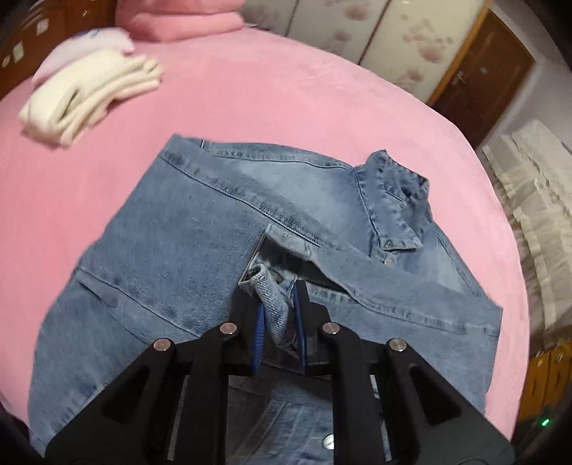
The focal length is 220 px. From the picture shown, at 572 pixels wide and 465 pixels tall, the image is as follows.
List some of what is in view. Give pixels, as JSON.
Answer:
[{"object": "closet doors", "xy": [357, 32]}, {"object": "denim jacket", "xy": [222, 250]}]

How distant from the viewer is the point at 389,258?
0.23 metres

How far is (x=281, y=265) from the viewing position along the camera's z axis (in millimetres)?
190

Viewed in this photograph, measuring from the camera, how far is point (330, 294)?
0.617ft

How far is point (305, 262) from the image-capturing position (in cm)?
18.8
